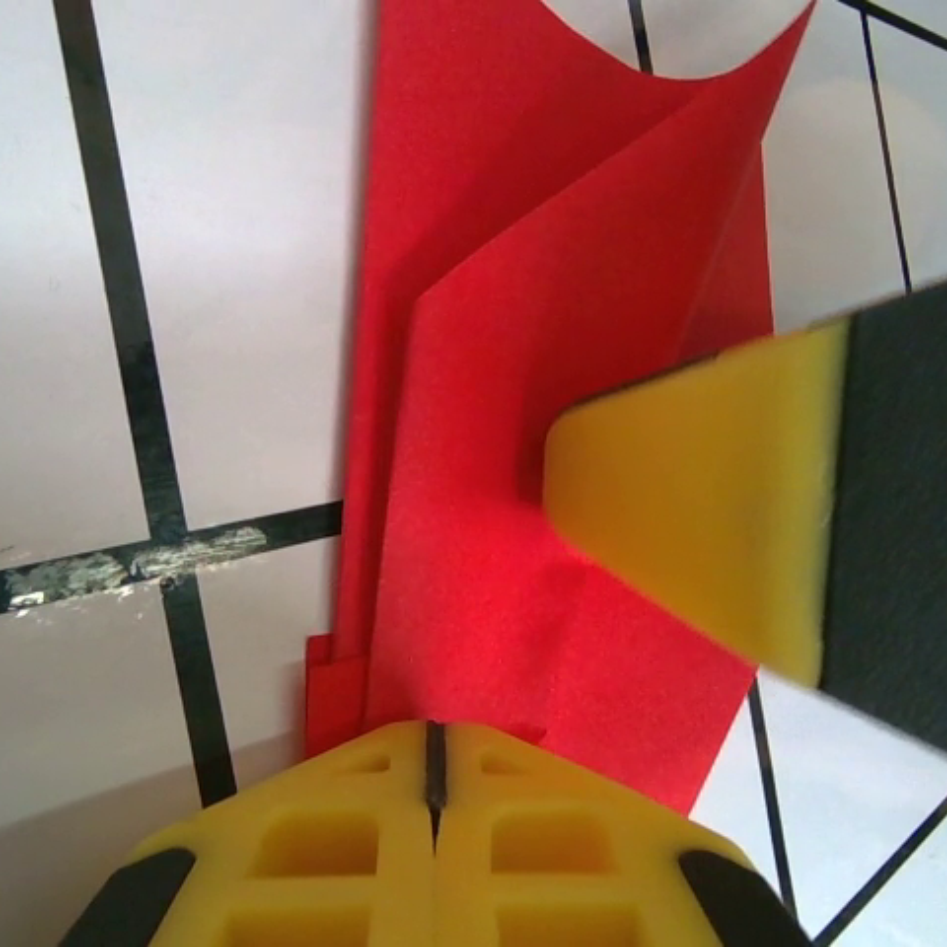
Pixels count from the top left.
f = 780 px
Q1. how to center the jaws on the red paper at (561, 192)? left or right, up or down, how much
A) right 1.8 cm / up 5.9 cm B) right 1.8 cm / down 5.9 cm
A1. A

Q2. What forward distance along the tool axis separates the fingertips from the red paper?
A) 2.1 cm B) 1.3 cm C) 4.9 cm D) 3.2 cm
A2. C

